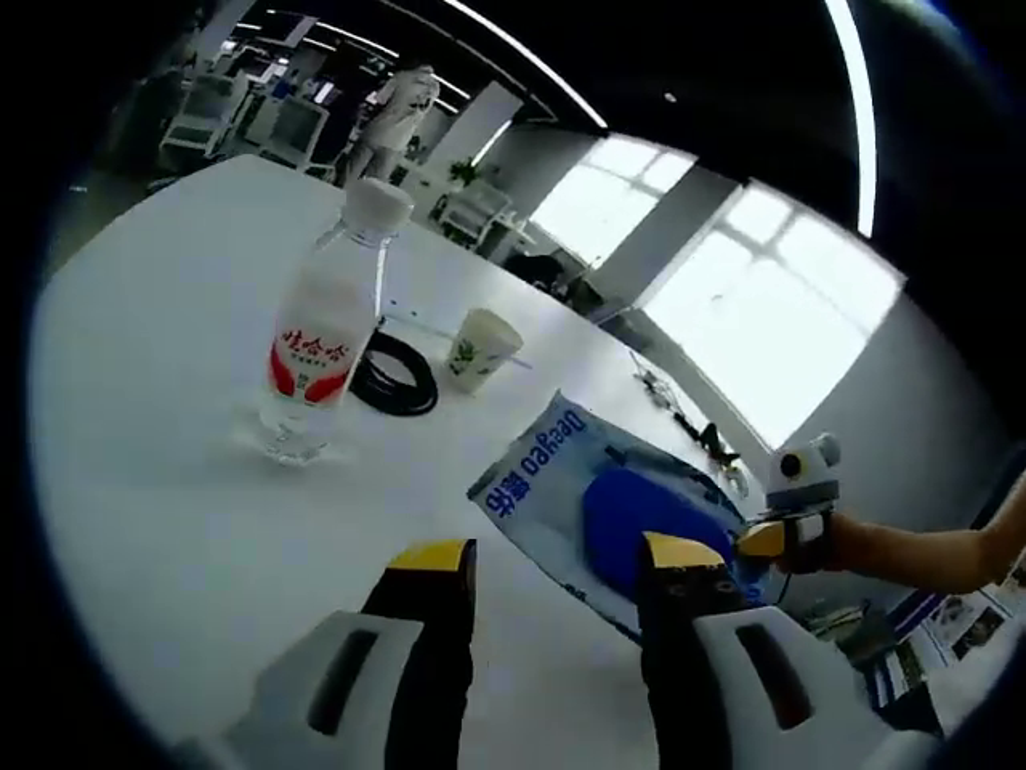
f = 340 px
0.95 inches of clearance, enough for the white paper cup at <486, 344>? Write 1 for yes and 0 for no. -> 0
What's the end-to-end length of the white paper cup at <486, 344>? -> 3.6 inches
